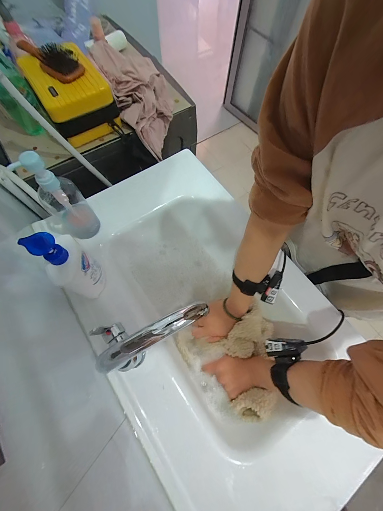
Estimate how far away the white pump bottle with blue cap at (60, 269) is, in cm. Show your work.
Opposite edges: (37, 232), (98, 296)
Actual size ≈ 16.6 cm
Size in pixels = sqrt((98 - 37)^2 + (296 - 232)^2) = 88 px
Focal length ≈ 210 px
Depth = focal length * actual size / size in pixels = 210 * 16.6 / 88 = 39.6 cm
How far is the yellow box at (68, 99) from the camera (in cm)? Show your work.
Opposite edges: (25, 53), (75, 136)
Actual size ≈ 24.3 cm
Size in pixels = sqrt((75 - 25)^2 + (136 - 53)^2) = 97 px
Depth = focal length * actual size / size in pixels = 210 * 24.3 / 97 = 52.6 cm
